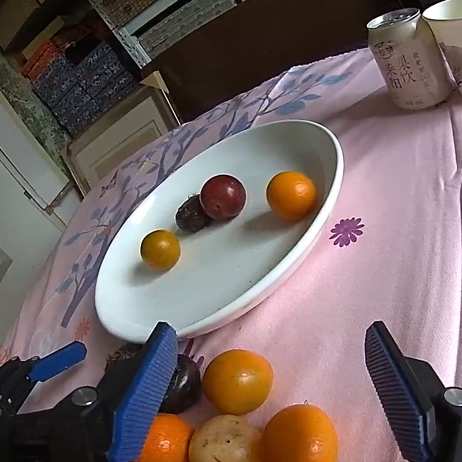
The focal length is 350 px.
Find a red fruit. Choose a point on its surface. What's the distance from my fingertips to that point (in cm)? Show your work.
Where the fingertips would meet: pixel (275, 335), depth: about 12.9 cm
Red fruit: pixel (221, 193), depth: about 29.9 cm
Forward = object depth - fingertip depth = 29.9 - 12.9 = 17.0 cm
Right of the fingertips: about -4.5 cm
Down from the fingertips: about -7.5 cm
Straight-line distance = sqrt(forward^2 + right^2 + down^2) = sqrt(17.0^2 + (-4.5)^2 + (-7.5)^2) = 19.1 cm
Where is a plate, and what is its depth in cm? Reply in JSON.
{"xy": [234, 262], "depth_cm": 27.1}
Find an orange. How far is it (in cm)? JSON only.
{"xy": [299, 444], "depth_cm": 12.8}
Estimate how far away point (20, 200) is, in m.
1.227
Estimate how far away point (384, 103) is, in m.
0.334
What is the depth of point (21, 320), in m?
0.433
